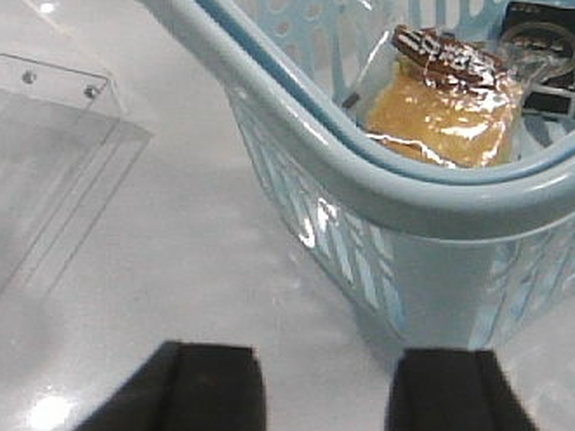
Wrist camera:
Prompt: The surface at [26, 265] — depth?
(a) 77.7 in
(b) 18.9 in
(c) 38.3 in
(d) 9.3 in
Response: b

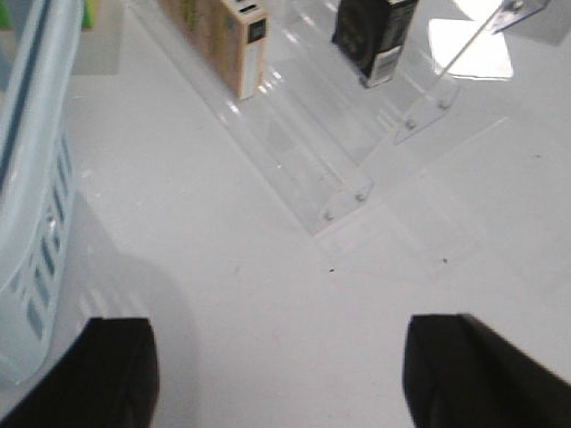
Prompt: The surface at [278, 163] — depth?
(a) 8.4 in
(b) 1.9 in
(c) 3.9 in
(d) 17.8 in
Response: d

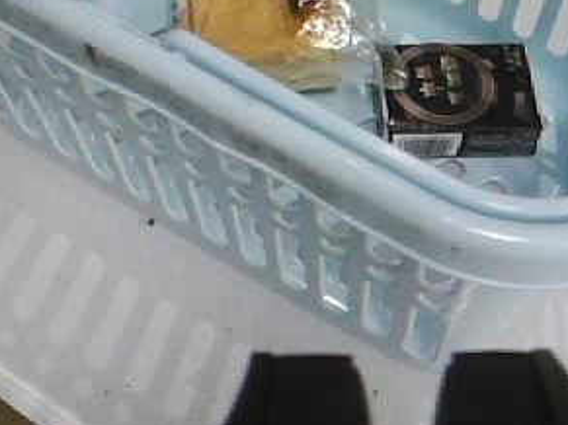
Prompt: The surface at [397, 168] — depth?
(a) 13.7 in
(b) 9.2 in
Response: b

